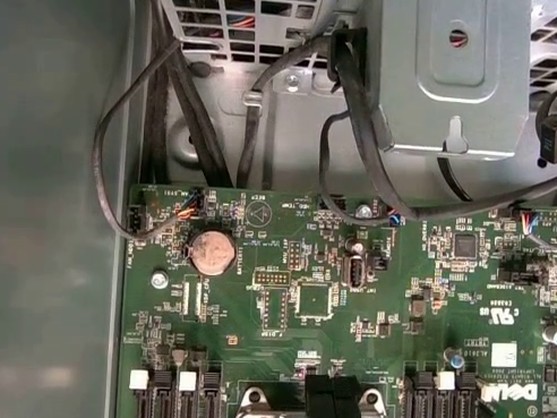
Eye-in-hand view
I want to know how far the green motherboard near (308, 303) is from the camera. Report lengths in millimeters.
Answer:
213mm
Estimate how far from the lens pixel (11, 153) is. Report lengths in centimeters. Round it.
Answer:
11cm
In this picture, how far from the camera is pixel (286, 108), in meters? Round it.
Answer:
0.23m
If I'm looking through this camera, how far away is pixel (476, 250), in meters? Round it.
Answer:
0.22m
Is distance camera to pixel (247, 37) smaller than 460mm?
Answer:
yes
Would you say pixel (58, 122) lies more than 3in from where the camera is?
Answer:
yes
